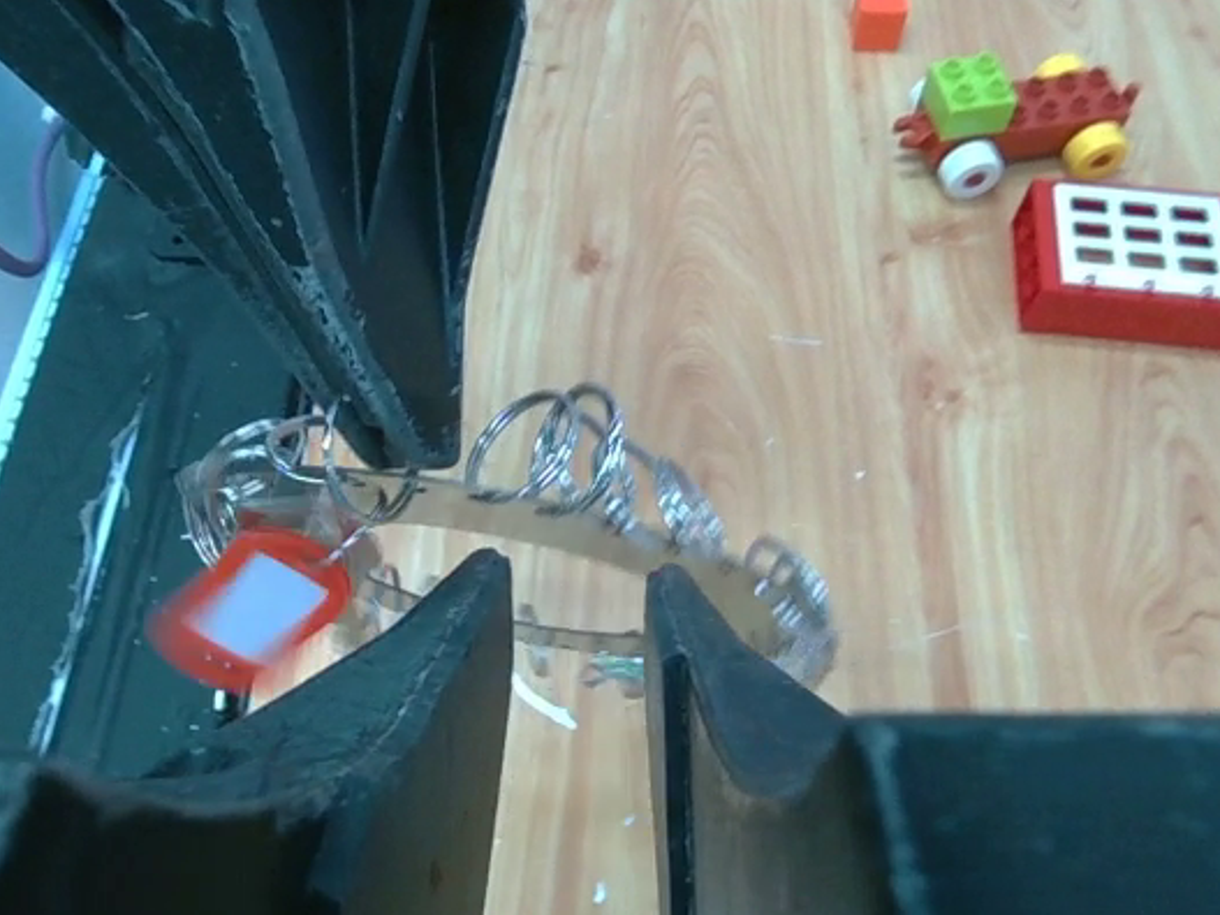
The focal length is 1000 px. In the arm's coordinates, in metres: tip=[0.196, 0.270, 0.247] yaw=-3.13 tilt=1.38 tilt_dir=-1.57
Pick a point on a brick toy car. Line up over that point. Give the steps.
Brick toy car: pixel (1015, 107)
Spot straight below the gripper: (588, 825)
Error right in the image: about 0.193 m
Error up in the image: about 0.304 m
Image right, in the arm's axes = (cos(yaw), sin(yaw)) = (cos(-3.13), sin(-3.13)) = (-1.000, -0.012)
Image up, in the arm's axes = (-sin(yaw), cos(yaw)) = (0.012, -1.000)
Move = error right * image right + error up * image up = 0.193 * (-1.000, -0.012) + 0.304 * (0.012, -1.000) = (-0.189, -0.306) m
New position = tip + move = (0.196, 0.270) + (-0.189, -0.306) = (0.007, -0.036) m
Distance to move = sqrt((-0.189)^2 + (-0.306)^2) = 0.360 m
Lined up before the move (within 0.02 m)? 0.360 >= 0.02, so no
